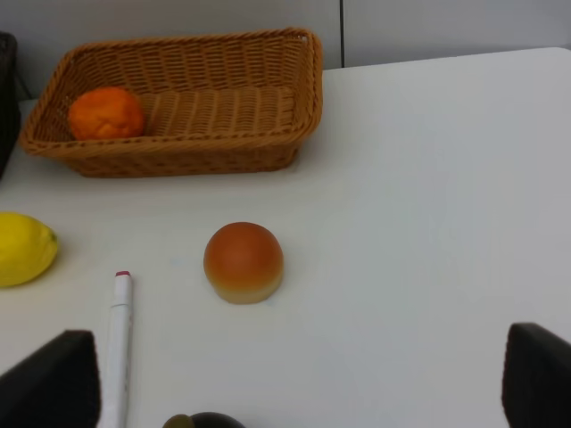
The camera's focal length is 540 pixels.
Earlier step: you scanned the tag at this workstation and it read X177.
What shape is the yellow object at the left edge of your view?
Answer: Oval, like a lemon
The bread bun @ (244, 262) vs pixel (154, 71), which is nearer the lens?
Answer: Measured from the camera, the closer of the bread bun @ (244, 262) and pixel (154, 71) is the bread bun @ (244, 262).
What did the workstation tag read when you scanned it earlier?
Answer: X177
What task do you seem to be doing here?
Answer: I seem to be picking up items from the table, perhaps to put them in the basket.
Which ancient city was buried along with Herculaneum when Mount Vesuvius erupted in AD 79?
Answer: Pompeii was buried by the eruption.
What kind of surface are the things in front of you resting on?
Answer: A plain white tabletop
